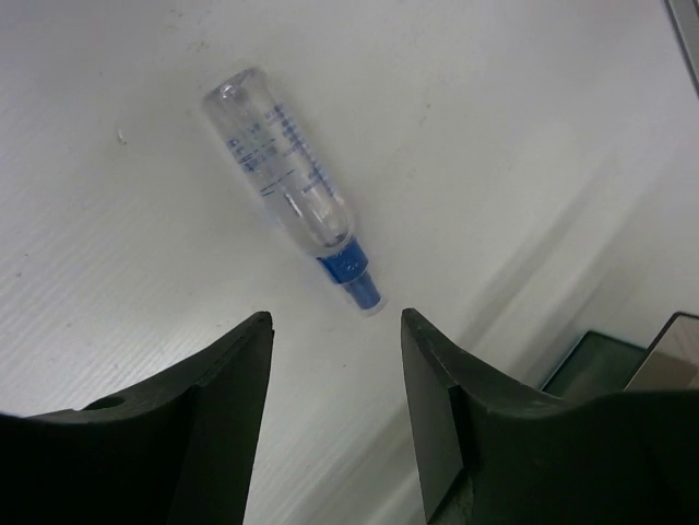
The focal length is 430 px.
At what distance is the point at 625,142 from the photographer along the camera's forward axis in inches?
12.37

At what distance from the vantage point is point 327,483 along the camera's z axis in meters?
0.263

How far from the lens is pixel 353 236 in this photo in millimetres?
222

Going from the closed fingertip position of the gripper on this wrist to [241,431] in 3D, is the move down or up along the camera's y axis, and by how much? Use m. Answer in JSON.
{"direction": "down", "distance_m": 0.021}

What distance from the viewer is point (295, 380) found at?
24.2 cm

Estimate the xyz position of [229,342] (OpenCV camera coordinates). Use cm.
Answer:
(-3.2, 2.0, 11.3)

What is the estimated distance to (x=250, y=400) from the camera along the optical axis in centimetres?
11.5

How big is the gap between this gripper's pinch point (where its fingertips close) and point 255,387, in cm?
4.0

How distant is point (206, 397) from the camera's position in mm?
82

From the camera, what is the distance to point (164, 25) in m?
0.186

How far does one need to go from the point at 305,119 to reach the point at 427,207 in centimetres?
8.7

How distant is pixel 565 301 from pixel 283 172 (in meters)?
0.235

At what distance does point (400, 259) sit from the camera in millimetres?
255

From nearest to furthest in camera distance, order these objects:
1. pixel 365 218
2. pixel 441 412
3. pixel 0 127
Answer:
pixel 441 412, pixel 0 127, pixel 365 218

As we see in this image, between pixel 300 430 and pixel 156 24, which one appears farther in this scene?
pixel 300 430

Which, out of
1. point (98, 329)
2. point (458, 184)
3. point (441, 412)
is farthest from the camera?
point (458, 184)

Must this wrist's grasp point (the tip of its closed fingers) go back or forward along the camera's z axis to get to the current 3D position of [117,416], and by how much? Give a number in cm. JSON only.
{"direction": "back", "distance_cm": 8.4}

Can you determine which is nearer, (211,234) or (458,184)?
(211,234)

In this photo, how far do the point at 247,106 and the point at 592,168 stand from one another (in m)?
0.248

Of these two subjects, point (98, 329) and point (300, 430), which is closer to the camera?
point (98, 329)

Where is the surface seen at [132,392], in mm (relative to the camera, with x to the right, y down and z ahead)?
(-42, 24, 83)

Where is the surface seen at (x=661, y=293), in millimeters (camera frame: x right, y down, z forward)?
(265, 24, 365)

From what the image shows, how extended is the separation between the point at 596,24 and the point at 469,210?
0.511 ft

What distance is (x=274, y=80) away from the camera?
0.683 ft

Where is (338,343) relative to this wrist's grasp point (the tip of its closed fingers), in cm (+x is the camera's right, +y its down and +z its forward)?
(-0.3, 2.6, 9.9)

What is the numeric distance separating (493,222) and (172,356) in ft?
0.671

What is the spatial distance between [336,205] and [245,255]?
53 mm
